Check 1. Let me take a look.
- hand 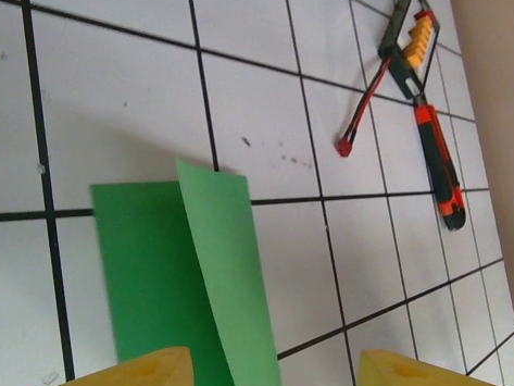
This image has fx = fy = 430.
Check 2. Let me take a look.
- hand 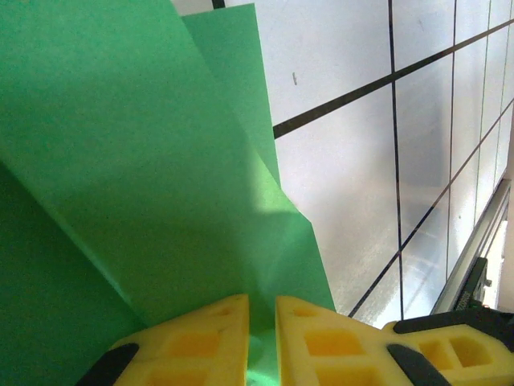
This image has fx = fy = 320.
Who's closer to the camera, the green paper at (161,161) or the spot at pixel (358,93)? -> the green paper at (161,161)
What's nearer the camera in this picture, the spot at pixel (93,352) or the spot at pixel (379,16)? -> the spot at pixel (93,352)
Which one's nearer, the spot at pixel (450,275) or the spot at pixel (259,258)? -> the spot at pixel (259,258)
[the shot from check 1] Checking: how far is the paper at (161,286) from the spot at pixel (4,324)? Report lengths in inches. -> 2.9 inches
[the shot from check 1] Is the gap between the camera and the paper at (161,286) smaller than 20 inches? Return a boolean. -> true
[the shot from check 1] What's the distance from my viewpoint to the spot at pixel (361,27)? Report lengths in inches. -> 17.0 inches
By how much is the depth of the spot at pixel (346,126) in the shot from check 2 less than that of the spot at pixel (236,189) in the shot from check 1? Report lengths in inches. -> 5.6 inches
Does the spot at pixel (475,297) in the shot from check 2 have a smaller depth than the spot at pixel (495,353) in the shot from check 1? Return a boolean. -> true
